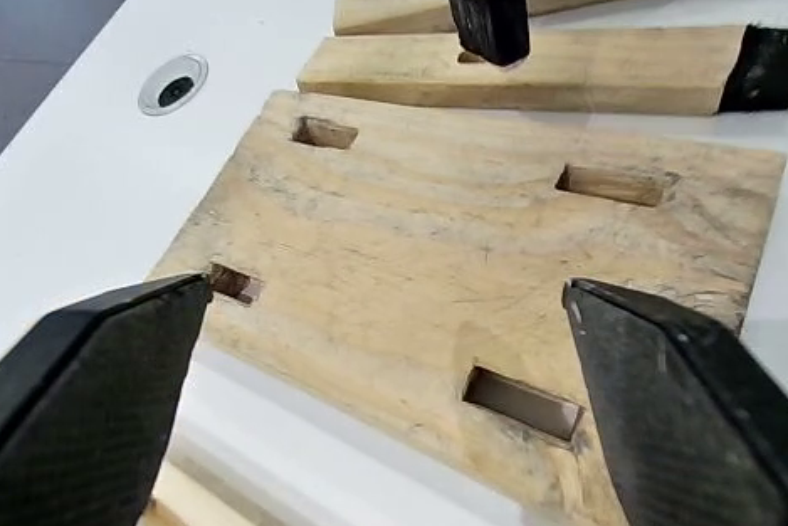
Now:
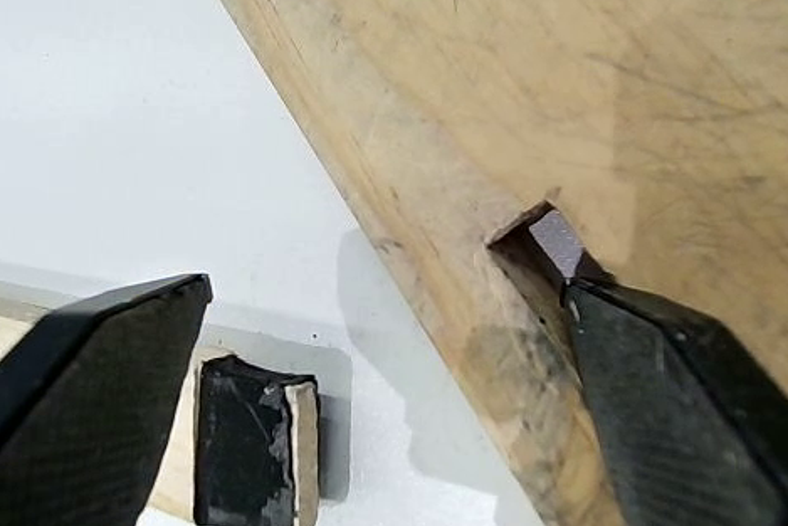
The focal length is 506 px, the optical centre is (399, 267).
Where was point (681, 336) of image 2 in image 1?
on the gripper
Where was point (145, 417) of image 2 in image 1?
on the gripper
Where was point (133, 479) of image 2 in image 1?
on the gripper
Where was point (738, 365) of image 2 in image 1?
on the gripper
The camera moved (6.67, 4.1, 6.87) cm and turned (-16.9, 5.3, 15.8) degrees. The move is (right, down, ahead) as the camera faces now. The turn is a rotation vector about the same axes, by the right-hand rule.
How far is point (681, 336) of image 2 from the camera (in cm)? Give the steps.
In image 1: it moves with the camera, so can't triangulate
Estimated depth ~ 6.5 cm
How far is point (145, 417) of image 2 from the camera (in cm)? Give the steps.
In image 1: it moves with the camera, so can't triangulate
Estimated depth ~ 7.9 cm
